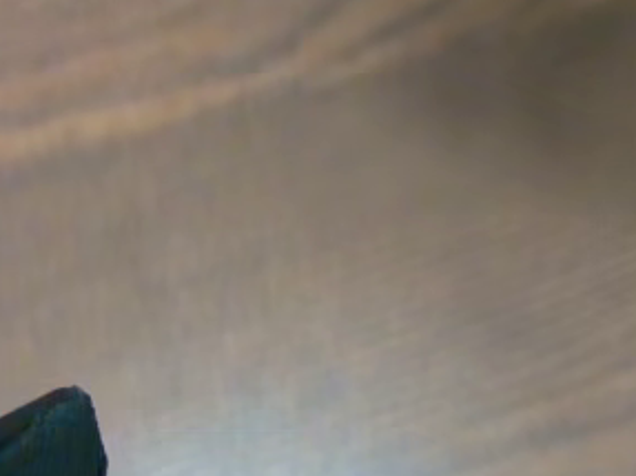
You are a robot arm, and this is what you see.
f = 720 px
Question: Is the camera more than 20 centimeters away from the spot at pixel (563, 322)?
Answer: Yes

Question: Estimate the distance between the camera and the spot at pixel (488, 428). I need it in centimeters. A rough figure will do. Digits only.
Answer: 27

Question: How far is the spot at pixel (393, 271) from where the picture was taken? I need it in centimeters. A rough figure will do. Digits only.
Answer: 29

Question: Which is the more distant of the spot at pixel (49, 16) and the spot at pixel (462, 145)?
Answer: spot at pixel (49, 16)

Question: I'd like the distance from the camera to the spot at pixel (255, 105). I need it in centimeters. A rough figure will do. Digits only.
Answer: 31

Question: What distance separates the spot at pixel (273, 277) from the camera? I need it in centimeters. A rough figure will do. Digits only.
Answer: 30

